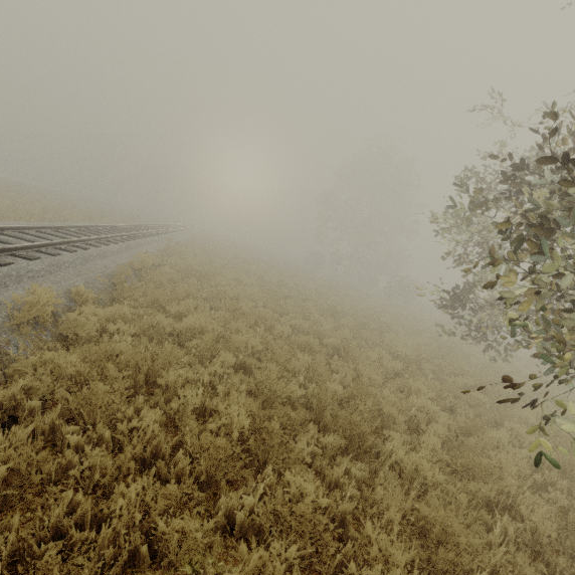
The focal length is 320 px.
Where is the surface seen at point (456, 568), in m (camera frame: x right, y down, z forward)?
(1.71, 2.84, 3.21)

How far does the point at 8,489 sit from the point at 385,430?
513 centimetres

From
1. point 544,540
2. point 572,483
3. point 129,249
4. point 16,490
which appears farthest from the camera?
point 129,249

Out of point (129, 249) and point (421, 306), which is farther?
point (421, 306)

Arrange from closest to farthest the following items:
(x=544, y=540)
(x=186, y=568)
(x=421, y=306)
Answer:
(x=186, y=568)
(x=544, y=540)
(x=421, y=306)

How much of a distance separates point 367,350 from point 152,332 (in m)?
6.85

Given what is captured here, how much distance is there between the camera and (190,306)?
26.7 feet

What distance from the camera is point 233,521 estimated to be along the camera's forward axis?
322cm

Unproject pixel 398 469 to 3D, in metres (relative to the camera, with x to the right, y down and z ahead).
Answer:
(1.60, 2.64, 4.61)

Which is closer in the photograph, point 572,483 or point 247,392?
point 247,392

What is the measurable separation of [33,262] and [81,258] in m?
2.14

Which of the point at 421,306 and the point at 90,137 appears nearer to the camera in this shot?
the point at 421,306

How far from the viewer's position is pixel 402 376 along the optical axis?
923 cm

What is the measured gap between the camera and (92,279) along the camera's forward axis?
8348 millimetres

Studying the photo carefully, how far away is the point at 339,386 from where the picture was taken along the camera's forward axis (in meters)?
6.36

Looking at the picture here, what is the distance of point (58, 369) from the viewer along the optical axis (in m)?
4.29

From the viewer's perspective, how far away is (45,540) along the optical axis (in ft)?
7.86

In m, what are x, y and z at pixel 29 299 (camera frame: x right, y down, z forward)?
(-4.00, 0.19, 4.85)

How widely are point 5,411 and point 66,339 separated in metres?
2.27

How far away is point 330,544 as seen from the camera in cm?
300

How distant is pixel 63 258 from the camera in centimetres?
889
